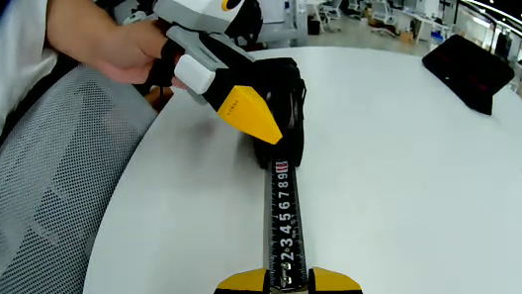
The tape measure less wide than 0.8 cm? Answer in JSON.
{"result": false}
